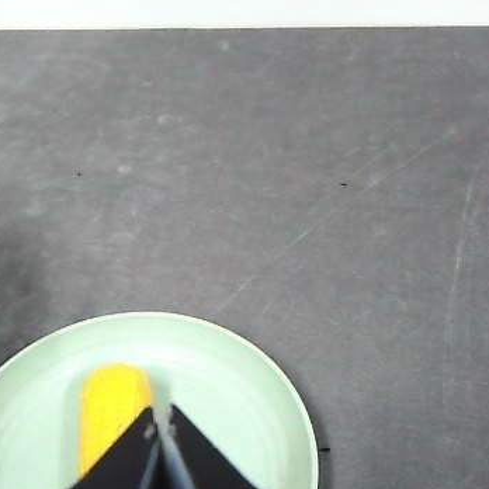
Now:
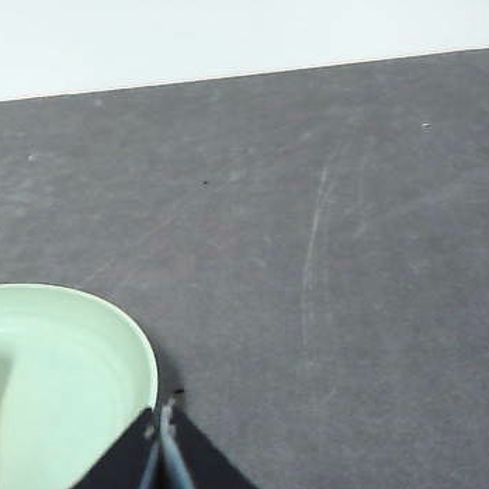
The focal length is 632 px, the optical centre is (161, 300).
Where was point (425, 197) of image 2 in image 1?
out of view
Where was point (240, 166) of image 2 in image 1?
[380, 167]
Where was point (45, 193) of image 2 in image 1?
[180, 174]
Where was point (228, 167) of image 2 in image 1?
[367, 167]
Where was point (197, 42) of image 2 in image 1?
out of view
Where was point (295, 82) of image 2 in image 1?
[440, 45]
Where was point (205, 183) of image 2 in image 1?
[344, 186]
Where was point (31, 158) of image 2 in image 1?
[161, 121]
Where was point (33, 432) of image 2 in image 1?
hidden
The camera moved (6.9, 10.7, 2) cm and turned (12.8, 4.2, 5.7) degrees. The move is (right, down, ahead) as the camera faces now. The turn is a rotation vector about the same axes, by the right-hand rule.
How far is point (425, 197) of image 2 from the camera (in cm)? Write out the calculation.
In image 1: out of view, so can't triangulate
Depth by eye ≈ 44.0 cm
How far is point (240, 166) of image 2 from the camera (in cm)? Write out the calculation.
In image 1: (380, 167)
Lens distortion: small
With the camera's turn undone = (380, 167) rotated by (-12.8, -4.2, -5.7) degrees = (318, 293)
Parallax in y = 293 − 166 = 127 px
Pixels from centre = 293 − 300 = -7 px
Depth = (focal length × move down − pixels from centre × move ahead) / parallax = (632 × 10.7 − (-7) × 2) / 127 = (6762.4 − (-14)) / 127 = 6776.4 / 127 = 53.4 cm
